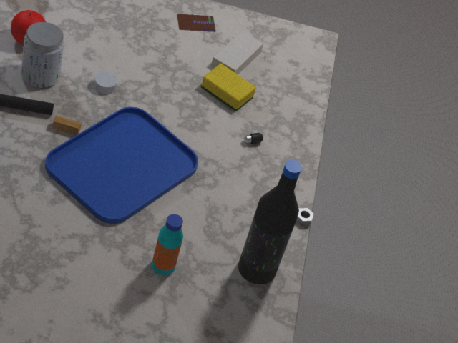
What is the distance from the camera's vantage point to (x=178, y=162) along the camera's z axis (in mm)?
2428

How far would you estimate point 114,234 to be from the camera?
2.277 metres

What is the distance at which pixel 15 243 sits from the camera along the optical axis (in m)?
2.217

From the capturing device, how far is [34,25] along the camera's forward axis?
2442 mm

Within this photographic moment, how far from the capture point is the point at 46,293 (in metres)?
2.157

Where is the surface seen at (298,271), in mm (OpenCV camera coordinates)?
(136, 196, 2304)

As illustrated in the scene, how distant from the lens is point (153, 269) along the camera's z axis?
7.345ft

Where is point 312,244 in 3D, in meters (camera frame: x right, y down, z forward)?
(0.233, 0.205, 3.307)

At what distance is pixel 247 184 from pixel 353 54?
155.1 centimetres

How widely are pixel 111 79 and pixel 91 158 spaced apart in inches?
8.59

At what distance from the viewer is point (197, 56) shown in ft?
8.714

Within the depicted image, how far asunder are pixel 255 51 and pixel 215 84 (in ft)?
0.532

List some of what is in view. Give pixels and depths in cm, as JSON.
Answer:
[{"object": "plug", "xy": [253, 138], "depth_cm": 249.1}, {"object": "block", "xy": [66, 125], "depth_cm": 241.1}]

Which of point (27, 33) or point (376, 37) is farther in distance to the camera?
point (376, 37)

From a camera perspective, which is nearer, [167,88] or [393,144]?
[167,88]

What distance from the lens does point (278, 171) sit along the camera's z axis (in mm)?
2470

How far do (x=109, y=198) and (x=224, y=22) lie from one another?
621 mm

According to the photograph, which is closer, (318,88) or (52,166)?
(52,166)
